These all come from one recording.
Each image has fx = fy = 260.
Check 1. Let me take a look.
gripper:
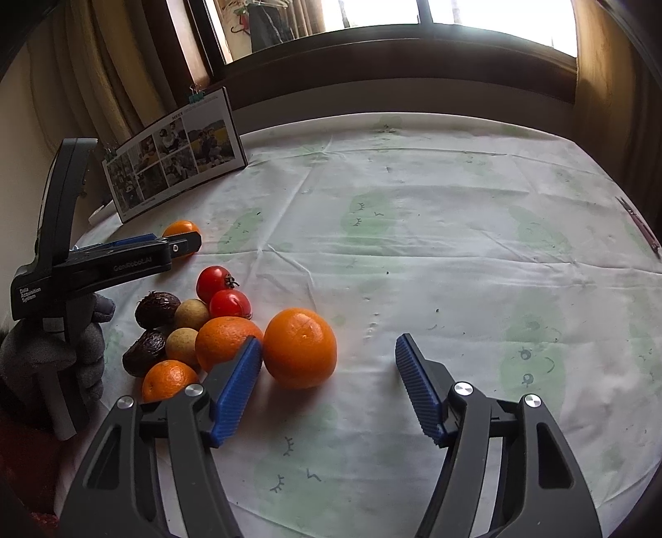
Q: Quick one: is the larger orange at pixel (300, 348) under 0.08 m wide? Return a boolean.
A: true
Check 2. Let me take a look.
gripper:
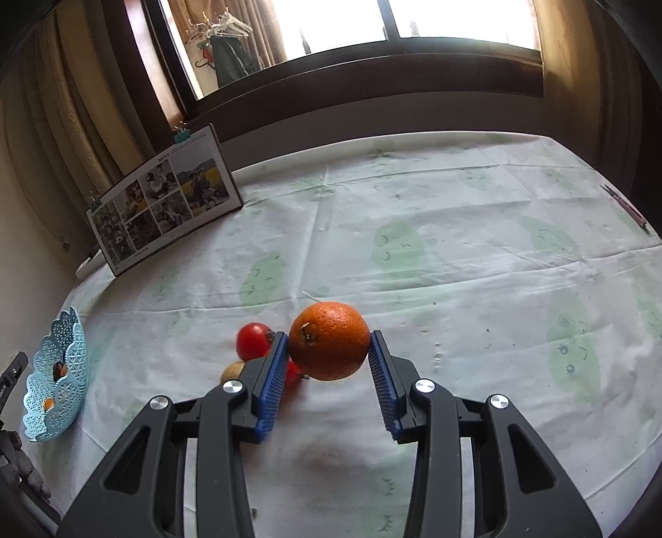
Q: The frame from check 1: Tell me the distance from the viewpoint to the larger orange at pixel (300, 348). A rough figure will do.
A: Looks like 0.11 m.
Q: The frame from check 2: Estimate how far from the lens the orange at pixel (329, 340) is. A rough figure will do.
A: It's roughly 0.11 m from the lens.
